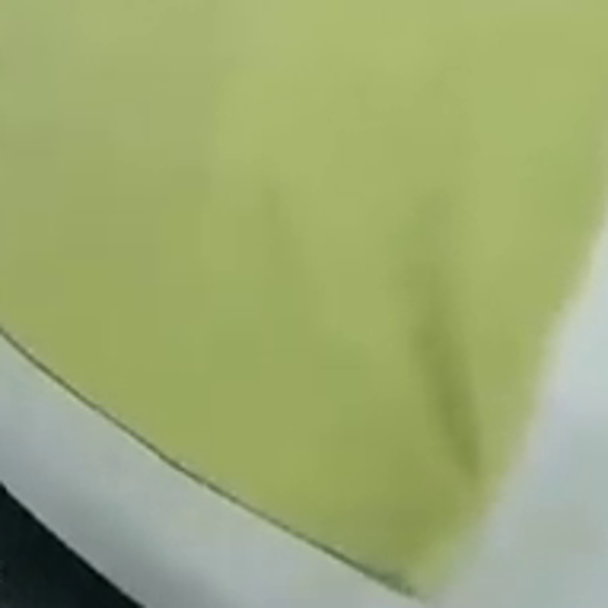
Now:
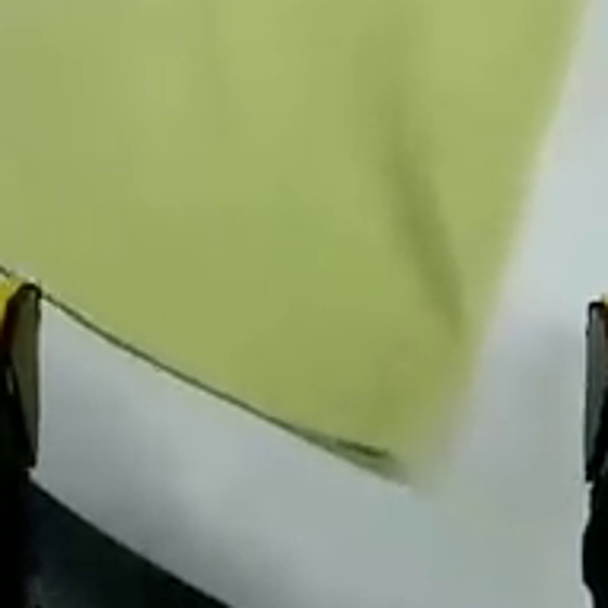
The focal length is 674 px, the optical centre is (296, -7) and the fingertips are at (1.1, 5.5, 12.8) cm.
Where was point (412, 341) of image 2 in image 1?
[434, 486]
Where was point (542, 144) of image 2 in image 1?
[570, 311]
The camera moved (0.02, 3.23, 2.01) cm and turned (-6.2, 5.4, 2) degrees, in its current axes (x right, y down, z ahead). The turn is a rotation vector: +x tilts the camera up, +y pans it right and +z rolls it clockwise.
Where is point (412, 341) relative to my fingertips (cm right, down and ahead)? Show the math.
In image 1: (434, 486)
Lens distortion: too large to triangulate
Depth ≈ 12.5 cm
Right of the camera ≈ 2.4 cm
Down from the camera ≈ 7.2 cm
From the fingertips = (right, down, depth) - fingertips = (2.4, 7.2, 12.5) - (1.1, 5.5, 12.8) = (1.3, 1.7, -0.3) cm
If I closed now, would that point be between the fingertips? maybe
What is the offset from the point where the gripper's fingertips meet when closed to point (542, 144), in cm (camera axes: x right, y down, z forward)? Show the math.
In image 1: (570, 311)
Lens distortion: too large to triangulate
Depth ≈ 14.6 cm
Right of the camera ≈ 5.7 cm
Down from the camera ≈ 3.5 cm
From the fingertips = (right, down, depth) - fingertips = (5.7, 3.5, 14.6) - (1.1, 5.5, 12.8) = (4.6, -2.0, 1.8) cm
If I closed now, would that point be between the fingertips? no
